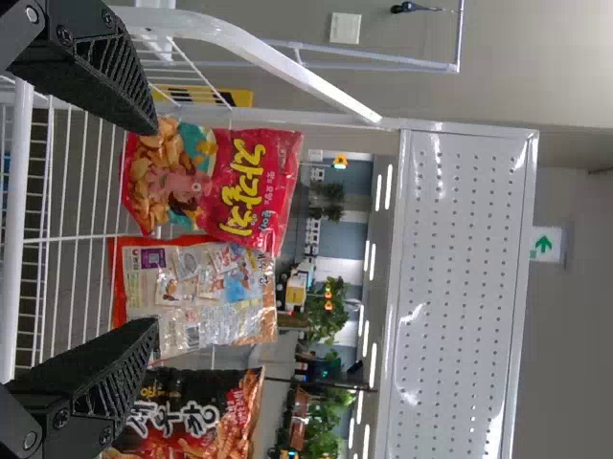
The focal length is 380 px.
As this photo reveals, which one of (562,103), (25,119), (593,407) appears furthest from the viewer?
(593,407)

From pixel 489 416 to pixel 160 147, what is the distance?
0.580 meters

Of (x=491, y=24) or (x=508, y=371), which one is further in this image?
(x=491, y=24)

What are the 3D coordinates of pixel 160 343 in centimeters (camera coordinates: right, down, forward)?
(-17.9, 14.6, 46.2)

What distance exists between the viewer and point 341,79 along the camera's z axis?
5.048ft

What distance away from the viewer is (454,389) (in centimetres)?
53.3

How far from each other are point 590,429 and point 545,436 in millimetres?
255

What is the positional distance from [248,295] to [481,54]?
147.0cm

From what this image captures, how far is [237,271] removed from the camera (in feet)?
1.675

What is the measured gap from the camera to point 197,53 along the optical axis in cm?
160.4

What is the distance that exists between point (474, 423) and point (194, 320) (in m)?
0.419

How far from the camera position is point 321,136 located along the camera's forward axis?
1.961m

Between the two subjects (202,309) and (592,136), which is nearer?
(202,309)

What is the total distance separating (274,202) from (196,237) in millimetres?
115

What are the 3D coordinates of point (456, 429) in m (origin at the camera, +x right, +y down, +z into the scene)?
(0.215, 0.293, 0.533)

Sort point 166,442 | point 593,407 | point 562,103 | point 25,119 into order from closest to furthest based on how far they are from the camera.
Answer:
point 25,119, point 166,442, point 562,103, point 593,407

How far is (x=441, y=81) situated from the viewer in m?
1.505

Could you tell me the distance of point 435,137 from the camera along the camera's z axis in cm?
52.7

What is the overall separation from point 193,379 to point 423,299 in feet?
1.101

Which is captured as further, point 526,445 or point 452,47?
point 526,445

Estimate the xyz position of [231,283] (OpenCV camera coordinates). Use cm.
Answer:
(-10.0, 7.8, 50.4)

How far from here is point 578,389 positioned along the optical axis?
2.213 m

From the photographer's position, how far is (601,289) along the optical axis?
211.5cm
